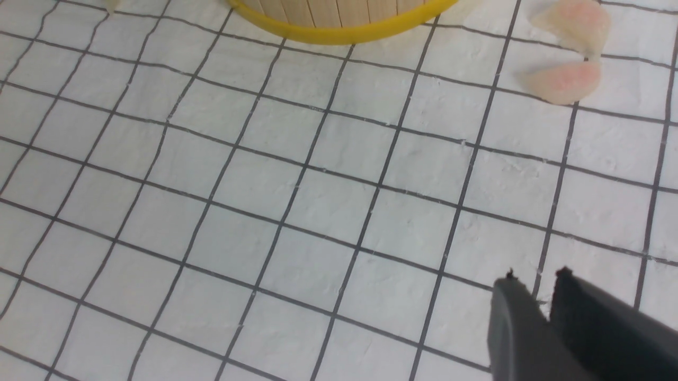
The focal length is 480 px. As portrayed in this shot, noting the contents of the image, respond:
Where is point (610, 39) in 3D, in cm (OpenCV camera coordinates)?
(16.3, -10.0, 30.1)

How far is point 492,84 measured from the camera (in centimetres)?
30.3

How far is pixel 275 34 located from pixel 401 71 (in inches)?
3.84

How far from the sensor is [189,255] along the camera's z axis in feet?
0.963

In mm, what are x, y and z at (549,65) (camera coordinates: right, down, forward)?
(125, -84, 302)

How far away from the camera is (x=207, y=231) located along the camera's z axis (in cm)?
29.7

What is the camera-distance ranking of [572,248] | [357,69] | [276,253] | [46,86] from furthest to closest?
[46,86]
[357,69]
[276,253]
[572,248]

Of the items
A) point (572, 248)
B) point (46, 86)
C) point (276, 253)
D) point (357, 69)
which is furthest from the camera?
point (46, 86)

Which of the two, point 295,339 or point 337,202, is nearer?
point 295,339

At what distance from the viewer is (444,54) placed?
12.45 inches

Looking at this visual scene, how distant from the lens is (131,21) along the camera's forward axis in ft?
1.211

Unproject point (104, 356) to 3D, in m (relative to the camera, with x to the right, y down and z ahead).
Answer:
(-0.141, 0.091, 0.278)

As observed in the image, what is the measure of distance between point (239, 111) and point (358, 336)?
169 millimetres

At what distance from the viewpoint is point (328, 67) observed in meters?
0.327

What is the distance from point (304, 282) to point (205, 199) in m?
0.086

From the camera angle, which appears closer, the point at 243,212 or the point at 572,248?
the point at 572,248

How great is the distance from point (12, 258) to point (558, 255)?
0.334 meters

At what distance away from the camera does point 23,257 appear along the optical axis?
0.311 meters

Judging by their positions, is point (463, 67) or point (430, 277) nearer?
point (430, 277)

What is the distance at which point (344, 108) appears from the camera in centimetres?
31.4

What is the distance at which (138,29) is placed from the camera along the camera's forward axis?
1.198 feet

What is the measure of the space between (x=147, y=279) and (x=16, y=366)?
0.297 ft

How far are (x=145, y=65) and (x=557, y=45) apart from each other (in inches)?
11.17
